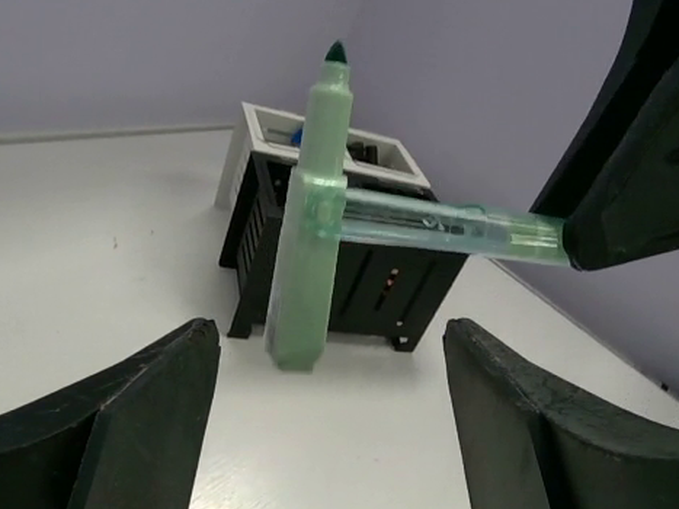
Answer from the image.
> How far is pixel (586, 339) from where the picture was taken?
approx. 71.5 centimeters
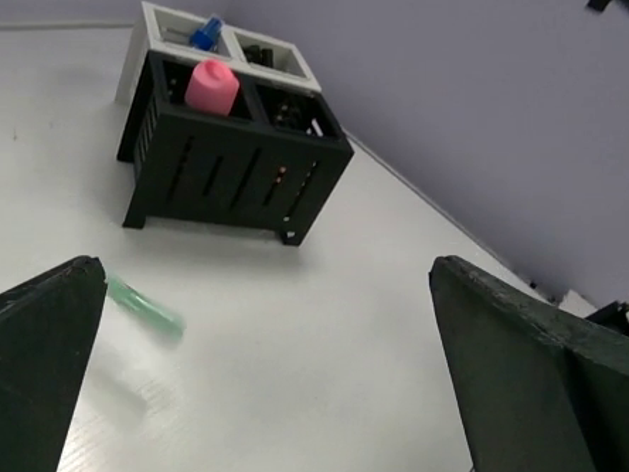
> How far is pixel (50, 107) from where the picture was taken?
approx. 57.8 centimeters
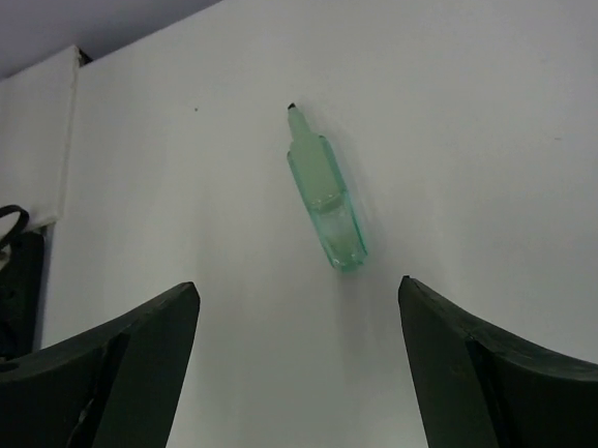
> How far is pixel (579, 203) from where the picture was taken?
approx. 18.8 centimeters
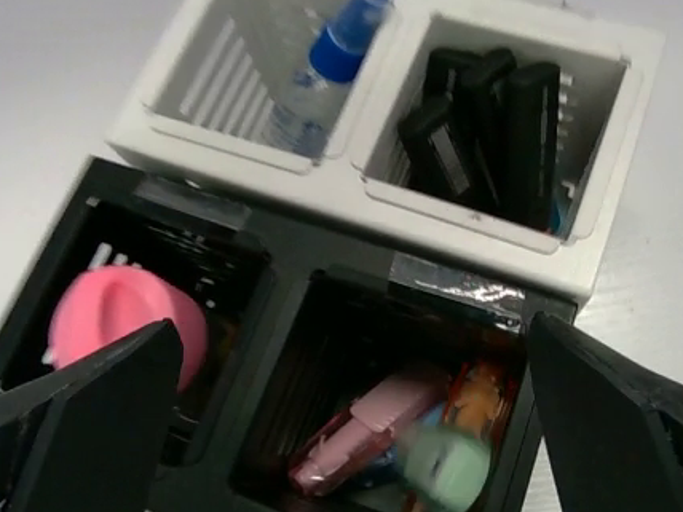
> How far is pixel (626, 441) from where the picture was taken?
approx. 9.3 centimeters
